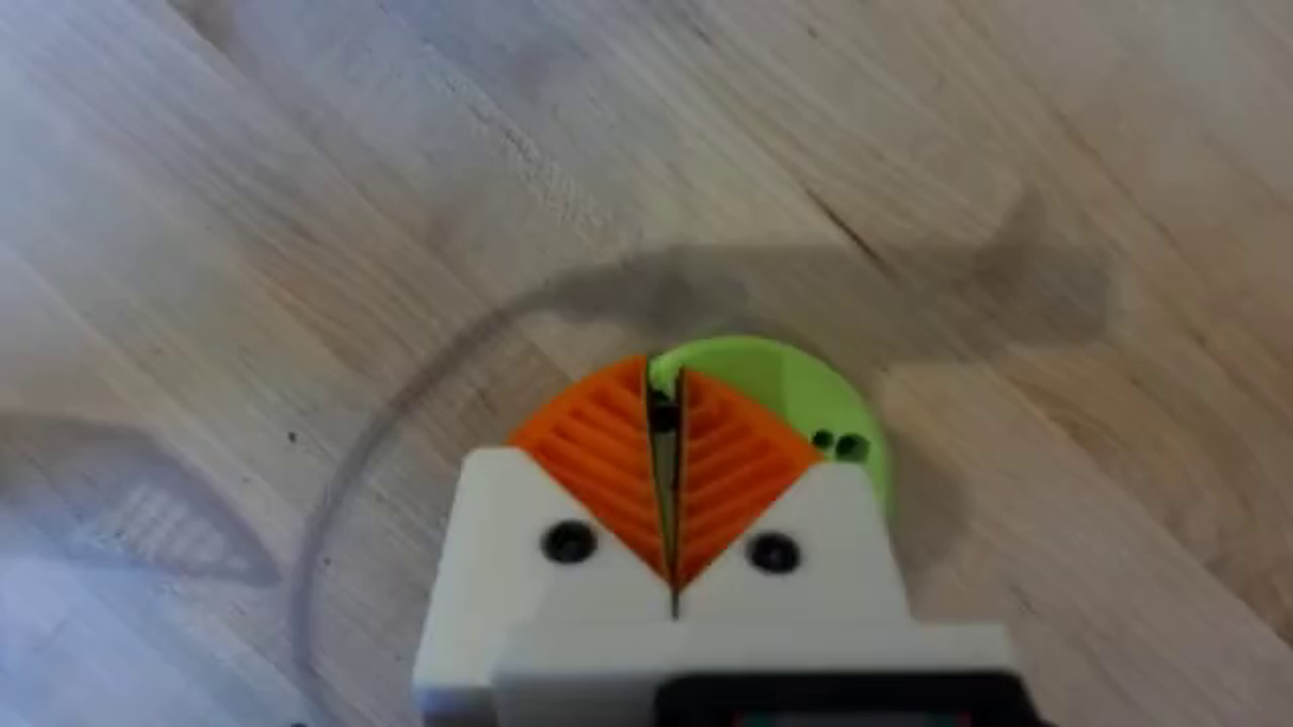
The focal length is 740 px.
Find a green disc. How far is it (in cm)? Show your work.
Position in the image: (811, 394)
Edges: (683, 344), (887, 455)
Size in the image = sqrt((887 - 683)^2 + (455 - 344)^2) = 232 px
Real size ≈ 6.5 cm
Depth = focal length * real size / size in the image = 740 * 6.5 / 232 = 20.7 cm
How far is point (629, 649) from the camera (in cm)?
11.1
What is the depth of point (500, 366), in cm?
23.0
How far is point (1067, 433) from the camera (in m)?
0.227
